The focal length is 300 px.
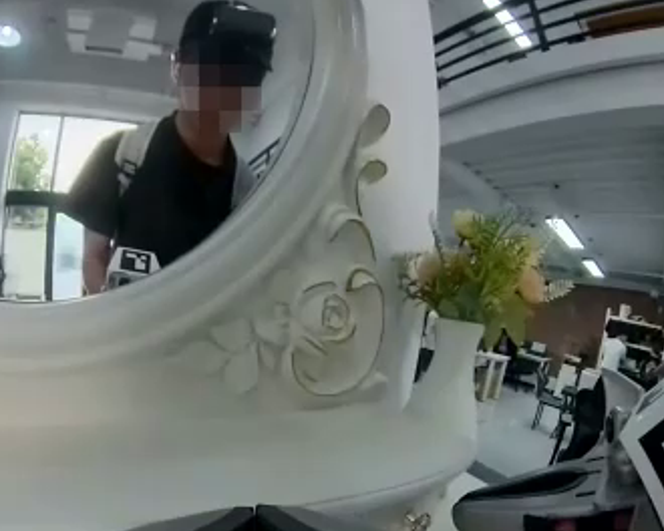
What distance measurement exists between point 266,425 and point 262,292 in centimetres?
11.5

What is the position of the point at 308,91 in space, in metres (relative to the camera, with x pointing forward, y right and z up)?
(0.293, -0.016, 0.169)

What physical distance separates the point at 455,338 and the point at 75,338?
357mm

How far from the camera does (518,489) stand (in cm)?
17.1

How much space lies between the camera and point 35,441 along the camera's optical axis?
0.387 feet

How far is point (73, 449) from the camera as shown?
0.12 m

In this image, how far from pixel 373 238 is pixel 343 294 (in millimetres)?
101

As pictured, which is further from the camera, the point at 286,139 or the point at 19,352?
the point at 286,139

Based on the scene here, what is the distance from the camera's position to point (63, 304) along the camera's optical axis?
149 millimetres

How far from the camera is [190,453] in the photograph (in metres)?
0.16

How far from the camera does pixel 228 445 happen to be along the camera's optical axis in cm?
18.2

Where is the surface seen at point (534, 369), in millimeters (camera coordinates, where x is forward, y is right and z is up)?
(4903, 3620, -1579)

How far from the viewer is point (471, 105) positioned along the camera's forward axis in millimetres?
2322

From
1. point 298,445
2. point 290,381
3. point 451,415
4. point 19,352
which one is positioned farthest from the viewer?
point 451,415

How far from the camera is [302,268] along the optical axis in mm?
274

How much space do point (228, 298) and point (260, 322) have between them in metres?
0.04

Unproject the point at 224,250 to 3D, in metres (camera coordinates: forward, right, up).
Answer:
(0.218, -0.078, 0.013)

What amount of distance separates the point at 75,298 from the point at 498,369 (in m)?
5.28

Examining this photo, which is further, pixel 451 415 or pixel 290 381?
pixel 451 415

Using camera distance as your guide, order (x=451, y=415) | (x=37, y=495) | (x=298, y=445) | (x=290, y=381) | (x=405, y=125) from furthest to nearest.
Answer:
(x=405, y=125)
(x=451, y=415)
(x=290, y=381)
(x=298, y=445)
(x=37, y=495)

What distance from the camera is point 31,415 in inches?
5.19

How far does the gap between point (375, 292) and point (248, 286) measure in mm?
140

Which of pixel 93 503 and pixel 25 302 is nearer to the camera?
pixel 93 503
